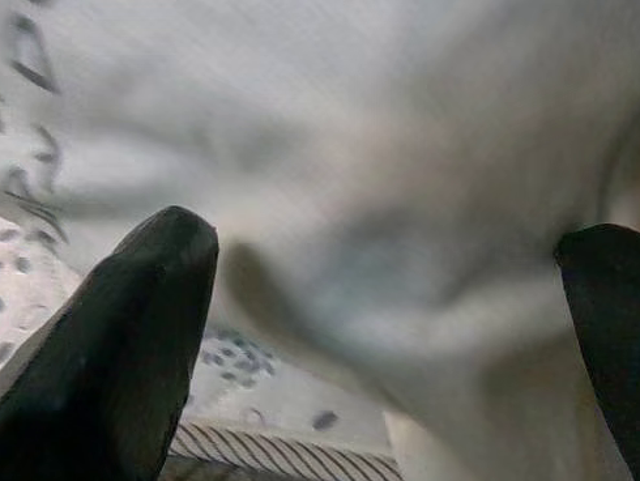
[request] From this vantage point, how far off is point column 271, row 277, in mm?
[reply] Close to 105mm.
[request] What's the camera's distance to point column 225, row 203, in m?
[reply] Close to 0.104m.
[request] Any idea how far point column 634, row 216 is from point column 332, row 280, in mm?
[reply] That's roughly 62mm.
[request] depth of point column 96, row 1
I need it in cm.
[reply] It's roughly 9.4cm from the lens.
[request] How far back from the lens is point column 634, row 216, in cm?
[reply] About 10.3cm from the camera.
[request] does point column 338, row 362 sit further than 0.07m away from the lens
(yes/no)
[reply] Yes
